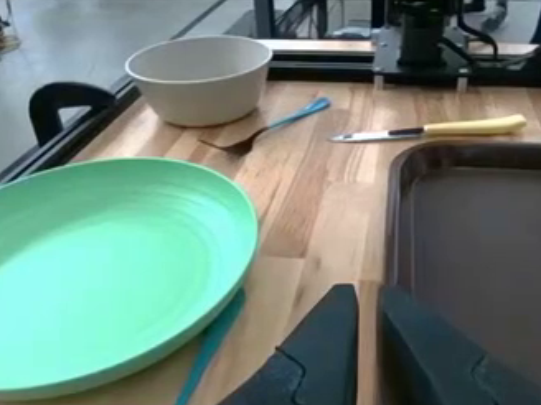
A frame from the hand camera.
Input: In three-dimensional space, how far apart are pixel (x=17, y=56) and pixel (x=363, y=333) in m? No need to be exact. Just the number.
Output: 4.03
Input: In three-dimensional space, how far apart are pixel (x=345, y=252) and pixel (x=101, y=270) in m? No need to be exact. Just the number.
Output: 0.19
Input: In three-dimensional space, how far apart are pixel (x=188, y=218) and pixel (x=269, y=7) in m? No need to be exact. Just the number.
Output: 1.46
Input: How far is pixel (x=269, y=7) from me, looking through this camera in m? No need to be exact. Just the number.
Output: 1.77
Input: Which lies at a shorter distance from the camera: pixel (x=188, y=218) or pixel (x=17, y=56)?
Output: pixel (x=188, y=218)
